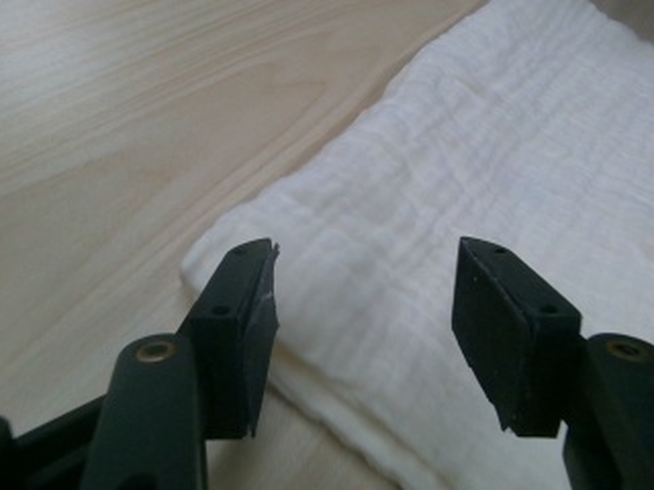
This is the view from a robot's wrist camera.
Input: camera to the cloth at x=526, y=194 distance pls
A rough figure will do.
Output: 19 cm
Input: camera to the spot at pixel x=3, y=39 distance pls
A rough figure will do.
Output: 17 cm
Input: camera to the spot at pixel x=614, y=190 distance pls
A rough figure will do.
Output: 20 cm
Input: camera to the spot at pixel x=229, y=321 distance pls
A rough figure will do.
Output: 7 cm
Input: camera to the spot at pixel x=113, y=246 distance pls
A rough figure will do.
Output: 14 cm
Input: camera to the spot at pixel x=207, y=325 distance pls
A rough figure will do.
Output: 7 cm
